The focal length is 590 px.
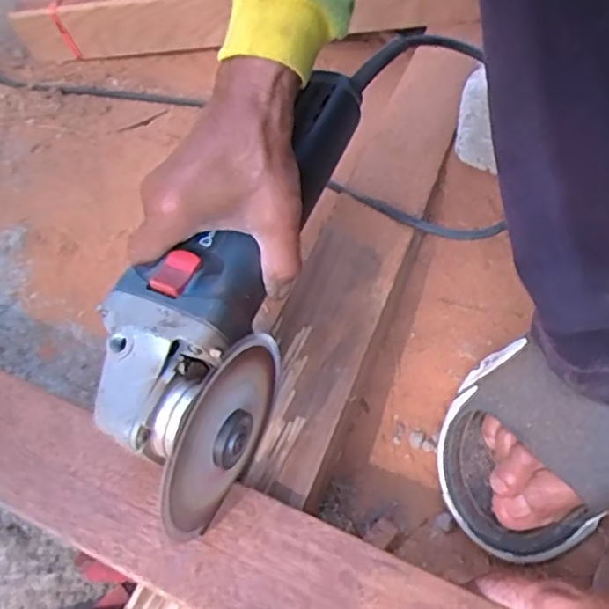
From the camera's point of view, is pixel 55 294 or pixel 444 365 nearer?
pixel 444 365

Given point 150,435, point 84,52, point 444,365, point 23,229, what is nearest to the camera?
point 150,435

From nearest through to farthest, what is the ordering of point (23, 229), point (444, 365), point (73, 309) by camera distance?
point (444, 365)
point (73, 309)
point (23, 229)

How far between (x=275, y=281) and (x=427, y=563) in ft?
0.629

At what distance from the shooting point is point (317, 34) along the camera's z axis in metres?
0.305

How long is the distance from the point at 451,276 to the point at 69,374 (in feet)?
0.988

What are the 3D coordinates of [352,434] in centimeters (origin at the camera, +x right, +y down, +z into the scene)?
(3.2, 8.8, 40.1)

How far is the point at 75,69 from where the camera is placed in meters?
0.728

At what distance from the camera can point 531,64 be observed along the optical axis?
20.0 cm

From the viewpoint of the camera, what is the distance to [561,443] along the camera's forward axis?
0.340 m

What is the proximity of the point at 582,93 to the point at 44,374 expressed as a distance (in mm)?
394

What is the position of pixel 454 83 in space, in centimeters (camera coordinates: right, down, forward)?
(13.3, -19.6, 52.4)

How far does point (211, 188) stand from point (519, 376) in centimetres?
22.3

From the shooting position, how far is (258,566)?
0.292m

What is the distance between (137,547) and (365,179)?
312 millimetres

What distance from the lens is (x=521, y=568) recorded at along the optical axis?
0.347 meters

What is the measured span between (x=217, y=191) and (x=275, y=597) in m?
0.200

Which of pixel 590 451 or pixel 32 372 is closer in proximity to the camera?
pixel 590 451

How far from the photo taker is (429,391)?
1.367 feet

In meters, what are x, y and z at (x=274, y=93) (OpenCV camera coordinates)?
(-0.015, -0.106, 0.299)

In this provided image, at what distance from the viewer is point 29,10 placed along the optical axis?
712 mm

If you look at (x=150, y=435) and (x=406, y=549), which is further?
(x=406, y=549)

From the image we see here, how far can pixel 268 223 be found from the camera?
1.003 ft
